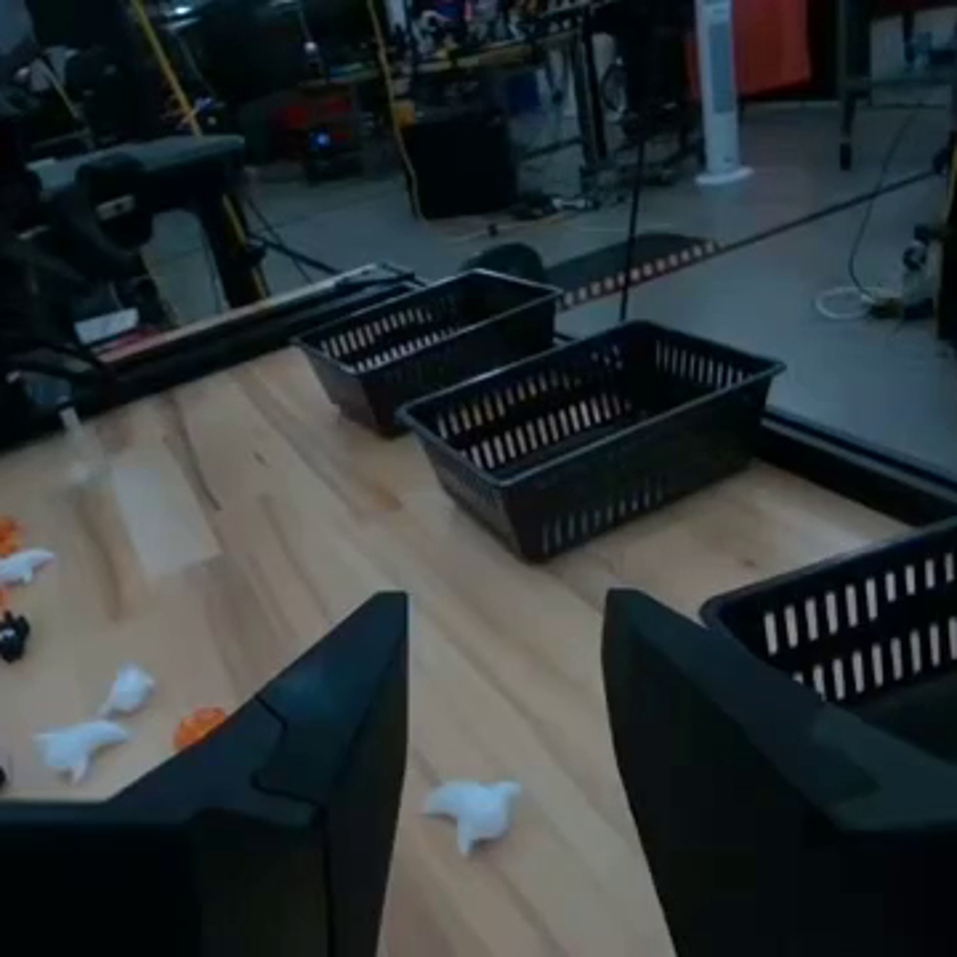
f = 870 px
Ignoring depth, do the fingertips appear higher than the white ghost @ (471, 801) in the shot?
yes
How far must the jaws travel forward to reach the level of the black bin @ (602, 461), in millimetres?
254 mm
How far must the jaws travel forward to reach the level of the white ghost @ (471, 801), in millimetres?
130 mm
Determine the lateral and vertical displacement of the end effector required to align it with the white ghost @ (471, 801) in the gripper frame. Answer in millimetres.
right by 5 mm, down by 140 mm
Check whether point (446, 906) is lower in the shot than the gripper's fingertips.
yes
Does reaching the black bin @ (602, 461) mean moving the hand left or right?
right
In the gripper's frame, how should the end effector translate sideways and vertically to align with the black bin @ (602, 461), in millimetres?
right by 65 mm, down by 66 mm
